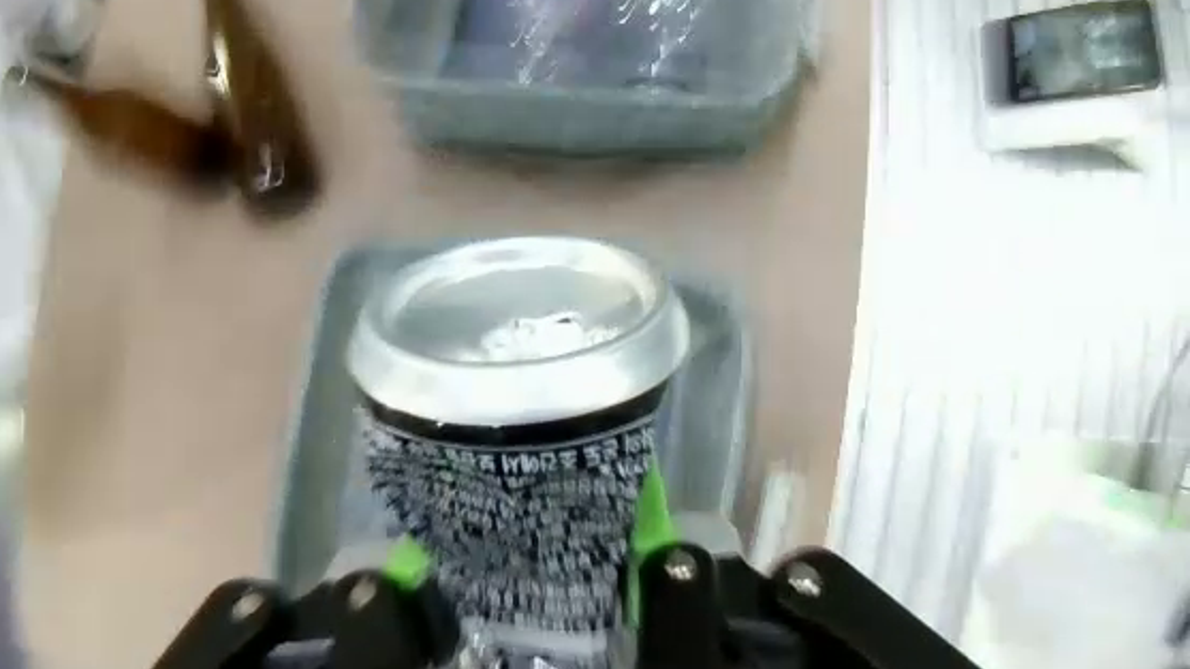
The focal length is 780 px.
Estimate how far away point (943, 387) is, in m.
0.503
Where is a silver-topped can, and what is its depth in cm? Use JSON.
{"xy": [513, 362], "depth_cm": 10.3}
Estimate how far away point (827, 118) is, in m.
0.409
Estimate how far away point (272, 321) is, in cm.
48.7
